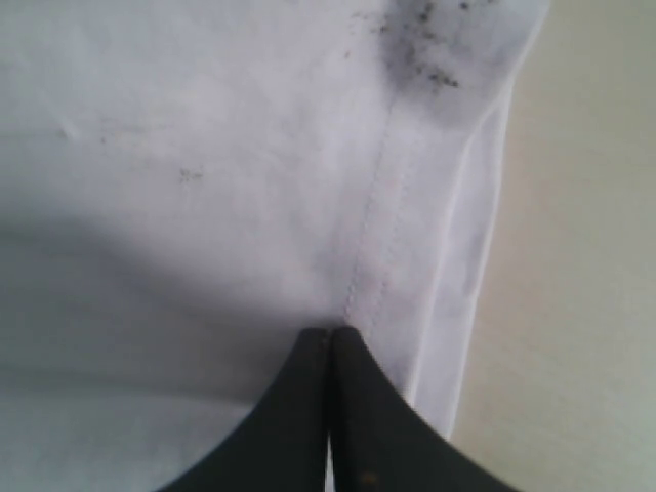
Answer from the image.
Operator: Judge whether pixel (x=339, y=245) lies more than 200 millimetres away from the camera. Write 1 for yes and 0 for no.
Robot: 0
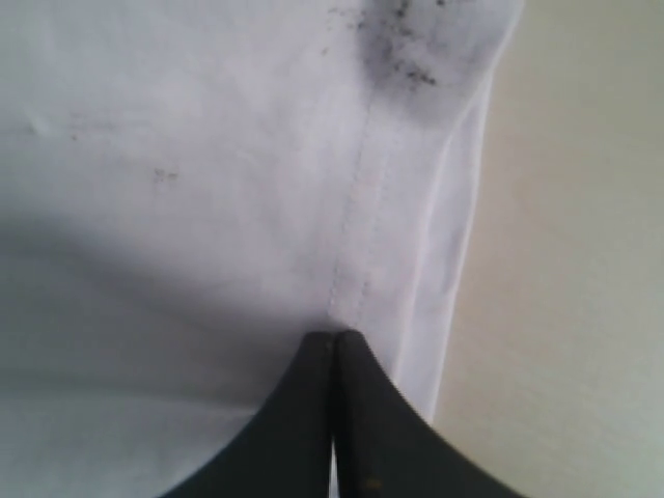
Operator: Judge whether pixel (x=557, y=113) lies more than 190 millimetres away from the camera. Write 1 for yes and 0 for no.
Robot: 0
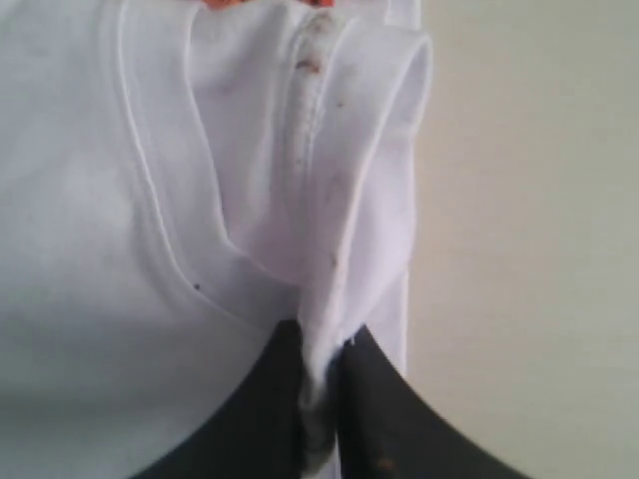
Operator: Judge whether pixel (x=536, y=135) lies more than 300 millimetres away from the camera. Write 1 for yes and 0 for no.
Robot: 0
